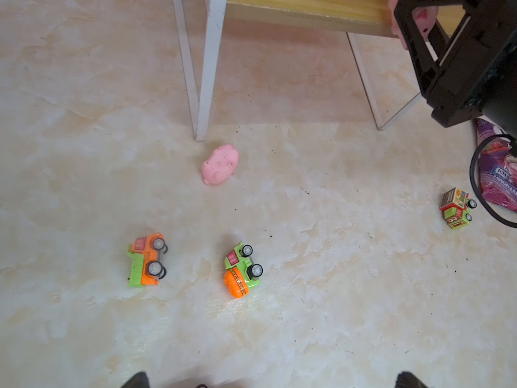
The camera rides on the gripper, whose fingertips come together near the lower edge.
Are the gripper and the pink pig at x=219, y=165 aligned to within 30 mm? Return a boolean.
False

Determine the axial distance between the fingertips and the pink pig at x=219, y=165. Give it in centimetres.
Approximately 24.1 cm.

